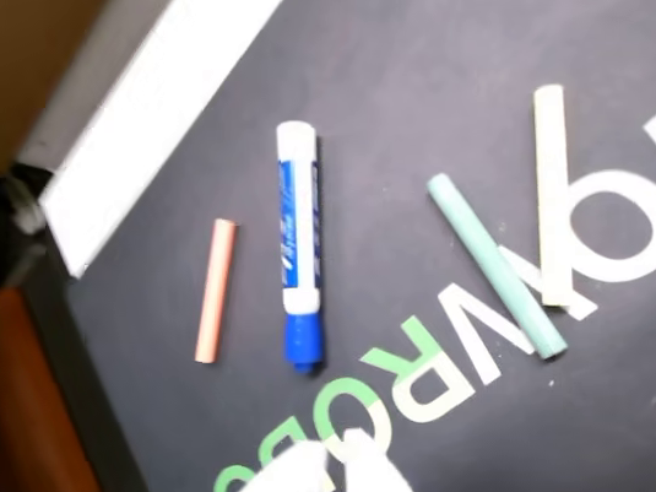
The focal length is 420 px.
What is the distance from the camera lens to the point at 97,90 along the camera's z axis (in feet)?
1.36

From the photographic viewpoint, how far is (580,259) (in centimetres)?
16.1

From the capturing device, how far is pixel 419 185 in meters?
0.19

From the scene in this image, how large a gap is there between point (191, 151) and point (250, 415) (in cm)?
15.9

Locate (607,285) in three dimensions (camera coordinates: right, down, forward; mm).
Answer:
(101, 14, 156)

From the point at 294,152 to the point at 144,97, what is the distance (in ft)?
0.48

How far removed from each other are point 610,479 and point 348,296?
0.12m

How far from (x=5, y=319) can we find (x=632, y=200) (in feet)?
6.36

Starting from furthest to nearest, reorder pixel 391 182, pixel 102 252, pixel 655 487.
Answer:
pixel 102 252
pixel 391 182
pixel 655 487

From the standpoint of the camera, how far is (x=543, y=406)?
164mm

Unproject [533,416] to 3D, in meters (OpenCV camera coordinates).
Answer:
(0.079, 0.065, 0.165)

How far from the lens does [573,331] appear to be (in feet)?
0.53

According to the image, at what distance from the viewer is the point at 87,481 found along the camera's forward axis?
51.71 inches

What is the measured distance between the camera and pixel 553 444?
0.16 meters

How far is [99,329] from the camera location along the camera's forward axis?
11.58 inches

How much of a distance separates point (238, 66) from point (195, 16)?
0.181 ft

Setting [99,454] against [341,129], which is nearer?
[341,129]

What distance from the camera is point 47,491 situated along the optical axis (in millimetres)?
1295

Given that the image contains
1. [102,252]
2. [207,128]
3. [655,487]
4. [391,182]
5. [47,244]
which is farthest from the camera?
[47,244]

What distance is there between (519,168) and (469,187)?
0.02 meters

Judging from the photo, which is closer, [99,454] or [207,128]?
[207,128]

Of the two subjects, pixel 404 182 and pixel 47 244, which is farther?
pixel 47 244

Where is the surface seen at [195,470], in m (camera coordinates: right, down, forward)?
(-0.077, 0.130, 0.245)
